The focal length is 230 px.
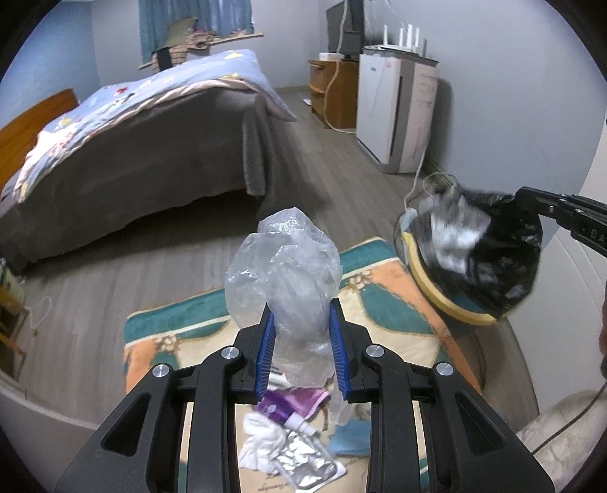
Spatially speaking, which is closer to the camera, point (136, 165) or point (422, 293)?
point (422, 293)

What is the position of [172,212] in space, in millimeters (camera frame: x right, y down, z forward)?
(-579, -168, 903)

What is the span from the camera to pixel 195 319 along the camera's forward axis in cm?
33.1

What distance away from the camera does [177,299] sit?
625 mm

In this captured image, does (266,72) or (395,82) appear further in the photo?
(266,72)

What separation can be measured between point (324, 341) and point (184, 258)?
0.744 meters

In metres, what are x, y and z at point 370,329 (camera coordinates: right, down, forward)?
(0.097, 0.116, 0.320)

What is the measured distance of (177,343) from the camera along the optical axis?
1.000ft

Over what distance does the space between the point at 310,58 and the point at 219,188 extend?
9.164ft

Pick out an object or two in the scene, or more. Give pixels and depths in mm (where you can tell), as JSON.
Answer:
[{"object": "crushed white tissue", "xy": [262, 444], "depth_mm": 217}, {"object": "silvery foil blister sheet", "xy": [307, 467]}, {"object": "bench", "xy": [379, 303], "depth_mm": 344}, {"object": "crumpled clear plastic bag", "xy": [285, 266]}, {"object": "purple packet", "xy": [288, 404], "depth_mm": 243}]

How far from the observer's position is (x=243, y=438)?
0.223 meters

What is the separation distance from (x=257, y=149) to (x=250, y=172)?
0.070m

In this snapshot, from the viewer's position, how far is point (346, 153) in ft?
3.914

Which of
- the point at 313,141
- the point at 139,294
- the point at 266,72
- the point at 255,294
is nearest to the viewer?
the point at 255,294

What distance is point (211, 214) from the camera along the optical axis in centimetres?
87.7

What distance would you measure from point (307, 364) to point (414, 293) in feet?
0.937

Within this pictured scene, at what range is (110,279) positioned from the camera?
67.0 cm

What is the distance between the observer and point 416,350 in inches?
11.29
